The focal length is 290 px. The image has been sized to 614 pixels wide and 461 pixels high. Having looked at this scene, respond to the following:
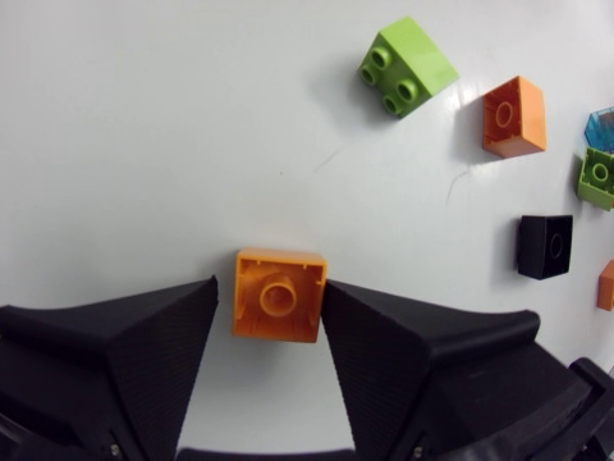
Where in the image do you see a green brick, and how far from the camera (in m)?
(408, 67), 0.089 m

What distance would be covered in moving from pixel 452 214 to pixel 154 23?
179 millimetres

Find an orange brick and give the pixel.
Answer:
(279, 296)

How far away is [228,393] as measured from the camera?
0.127m

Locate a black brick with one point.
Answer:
[544, 246]

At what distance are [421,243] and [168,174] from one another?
0.118 metres

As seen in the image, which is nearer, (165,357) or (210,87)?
(165,357)

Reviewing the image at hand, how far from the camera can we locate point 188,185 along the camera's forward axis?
116 mm

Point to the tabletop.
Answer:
[124, 154]

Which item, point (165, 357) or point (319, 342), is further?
point (319, 342)

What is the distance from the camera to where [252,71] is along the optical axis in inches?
4.49

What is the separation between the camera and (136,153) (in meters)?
0.113

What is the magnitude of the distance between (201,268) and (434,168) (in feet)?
0.377

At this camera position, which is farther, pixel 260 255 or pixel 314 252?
pixel 314 252

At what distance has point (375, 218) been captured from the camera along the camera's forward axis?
12.4cm

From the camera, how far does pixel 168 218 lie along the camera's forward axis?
117 millimetres

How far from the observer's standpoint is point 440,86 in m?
0.090

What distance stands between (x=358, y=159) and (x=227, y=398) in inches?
5.20

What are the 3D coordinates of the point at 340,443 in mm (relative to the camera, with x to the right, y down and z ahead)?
(24, 124, 135)

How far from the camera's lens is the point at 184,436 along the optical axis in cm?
12.8

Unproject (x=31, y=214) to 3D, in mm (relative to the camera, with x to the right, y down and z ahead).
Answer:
(-156, -6, 109)
